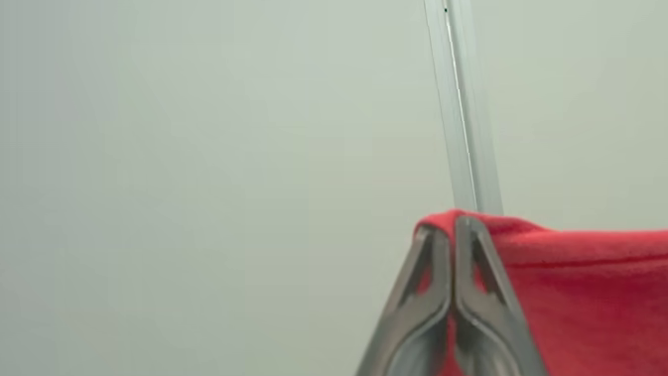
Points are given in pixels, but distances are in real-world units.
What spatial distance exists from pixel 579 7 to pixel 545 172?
0.293 metres

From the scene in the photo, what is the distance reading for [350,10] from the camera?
735mm

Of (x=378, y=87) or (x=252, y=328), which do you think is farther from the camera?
(x=378, y=87)

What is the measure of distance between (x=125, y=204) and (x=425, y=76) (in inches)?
17.20

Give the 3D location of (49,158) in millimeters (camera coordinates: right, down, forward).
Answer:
(-346, -36, 675)

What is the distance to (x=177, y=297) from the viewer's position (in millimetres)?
644

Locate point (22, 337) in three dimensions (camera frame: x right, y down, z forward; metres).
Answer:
(-0.358, 0.176, 0.628)

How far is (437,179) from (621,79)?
0.371 m

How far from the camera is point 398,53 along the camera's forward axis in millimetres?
724

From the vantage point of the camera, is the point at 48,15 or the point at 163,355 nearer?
the point at 163,355

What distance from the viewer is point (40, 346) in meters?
0.628

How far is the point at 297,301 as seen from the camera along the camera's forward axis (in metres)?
0.648

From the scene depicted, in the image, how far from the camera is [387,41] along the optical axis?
726mm

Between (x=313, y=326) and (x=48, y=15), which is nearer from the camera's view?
(x=313, y=326)

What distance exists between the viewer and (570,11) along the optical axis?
0.752 meters

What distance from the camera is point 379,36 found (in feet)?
2.390

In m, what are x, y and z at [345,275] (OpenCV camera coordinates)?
(0.017, 0.117, 0.656)

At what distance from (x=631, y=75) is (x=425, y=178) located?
40.7cm

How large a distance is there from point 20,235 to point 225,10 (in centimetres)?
38.5

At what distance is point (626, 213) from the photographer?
0.698 metres

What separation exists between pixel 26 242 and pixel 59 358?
0.473ft
